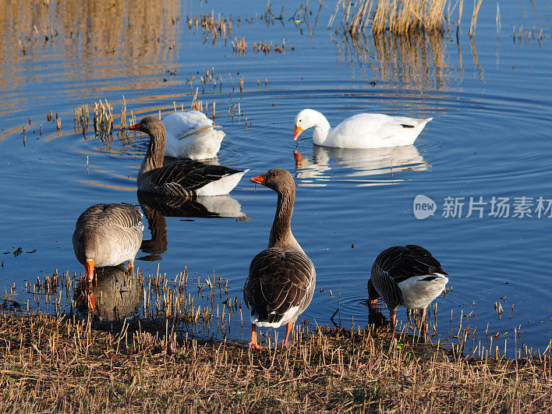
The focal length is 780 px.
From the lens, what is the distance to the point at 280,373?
6770mm

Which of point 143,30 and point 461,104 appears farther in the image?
point 143,30

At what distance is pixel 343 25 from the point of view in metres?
26.7

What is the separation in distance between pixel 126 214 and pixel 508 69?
13.9 meters

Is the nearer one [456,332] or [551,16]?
[456,332]

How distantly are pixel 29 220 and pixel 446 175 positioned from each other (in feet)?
22.7

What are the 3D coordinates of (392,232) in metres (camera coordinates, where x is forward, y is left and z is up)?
(11.00, -1.64, -0.36)

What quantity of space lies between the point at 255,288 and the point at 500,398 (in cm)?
243

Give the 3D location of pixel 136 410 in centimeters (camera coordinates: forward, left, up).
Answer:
(595, 106, -155)

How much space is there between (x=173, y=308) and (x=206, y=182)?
15.4 ft

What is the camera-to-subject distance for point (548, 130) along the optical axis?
1573 centimetres

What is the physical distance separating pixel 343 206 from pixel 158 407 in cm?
670

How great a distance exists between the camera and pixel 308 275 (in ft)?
25.1

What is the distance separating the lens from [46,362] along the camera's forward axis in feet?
22.8

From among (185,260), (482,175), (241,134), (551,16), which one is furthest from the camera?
(551,16)

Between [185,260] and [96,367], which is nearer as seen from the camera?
[96,367]

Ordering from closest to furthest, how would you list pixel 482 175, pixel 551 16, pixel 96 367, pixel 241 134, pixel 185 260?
pixel 96 367, pixel 185 260, pixel 482 175, pixel 241 134, pixel 551 16

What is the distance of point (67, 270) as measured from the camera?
31.8 ft

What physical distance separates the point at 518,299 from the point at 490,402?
3.07 metres

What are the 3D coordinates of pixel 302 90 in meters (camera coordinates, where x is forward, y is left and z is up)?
(19.72, -0.68, 2.93)

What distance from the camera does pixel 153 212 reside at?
41.8ft

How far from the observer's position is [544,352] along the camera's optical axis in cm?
740

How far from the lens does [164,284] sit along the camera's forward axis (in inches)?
363
